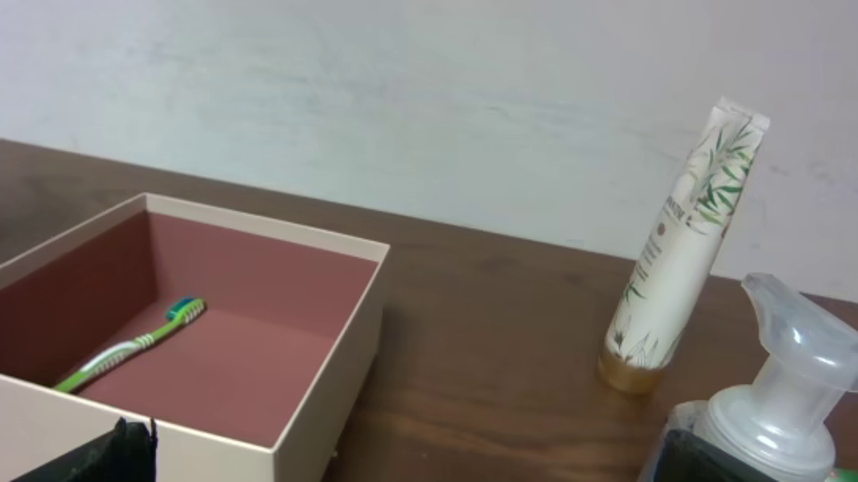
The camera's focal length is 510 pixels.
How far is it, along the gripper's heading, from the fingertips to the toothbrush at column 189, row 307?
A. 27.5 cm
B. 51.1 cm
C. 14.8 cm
A.
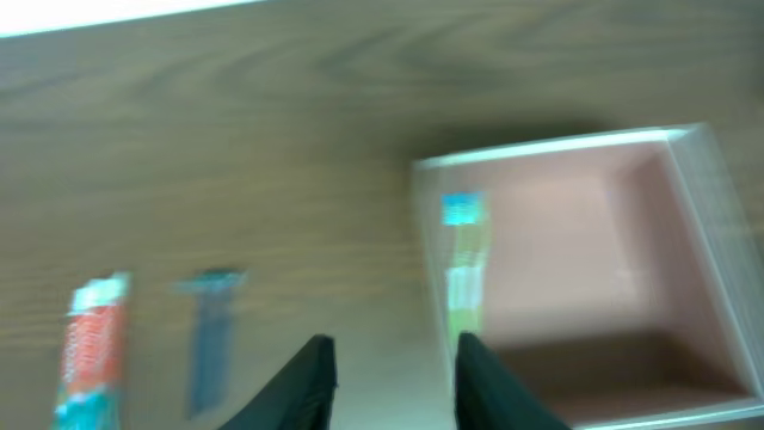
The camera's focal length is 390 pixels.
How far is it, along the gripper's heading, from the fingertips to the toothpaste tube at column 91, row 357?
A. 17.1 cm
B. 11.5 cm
A.
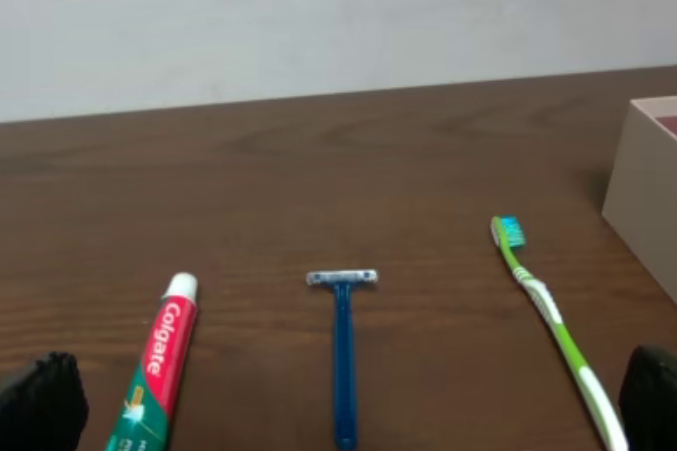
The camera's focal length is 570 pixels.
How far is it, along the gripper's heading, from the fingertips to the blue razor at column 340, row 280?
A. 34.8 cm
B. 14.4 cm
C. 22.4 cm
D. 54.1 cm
C.
